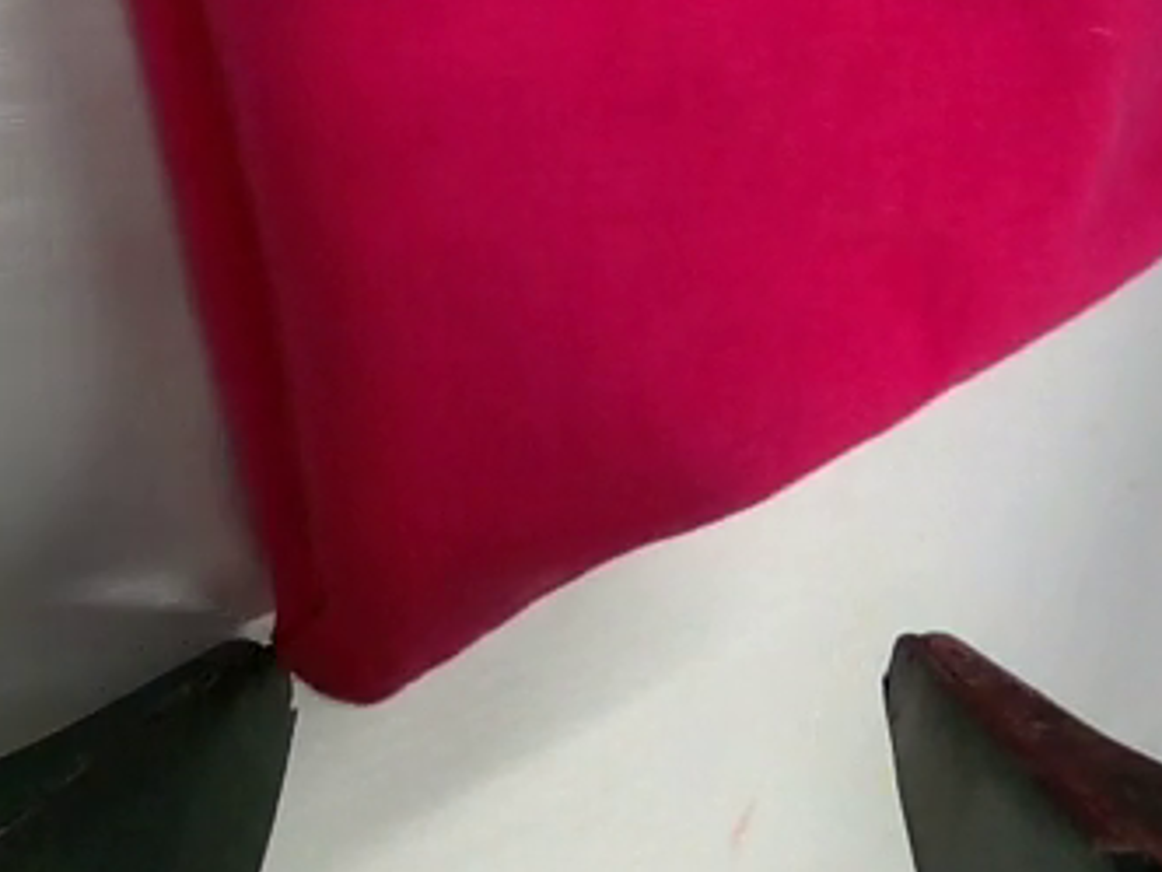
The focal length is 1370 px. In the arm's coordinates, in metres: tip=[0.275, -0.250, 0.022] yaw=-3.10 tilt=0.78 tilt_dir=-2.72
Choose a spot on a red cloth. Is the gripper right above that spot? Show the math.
Red cloth: pixel (677, 47)
Going straight down, the gripper lands at: (521, 620)
Gap right in the image ≈ 0.022 m
Gap up in the image ≈ 0.060 m
Image right, in the arm's axes = (cos(yaw), sin(yaw)) = (cos(-3.10), sin(-3.10)) = (-0.999, -0.042)
Image up, in the arm's axes = (-sin(yaw), cos(yaw)) = (0.042, -0.999)
Move = gap right × image right + gap up × image up = 0.022 × (-0.999, -0.042) + 0.060 × (0.042, -0.999) = (-0.019, -0.061) m
New position = tip + move = (0.275, -0.250) + (-0.019, -0.061) = (0.256, -0.311) m
Distance to move = √((-0.019)² + (-0.061)²) = 0.064 m
Lined up (within 0.02 m)? 0.064 ≥ 0.02, so no
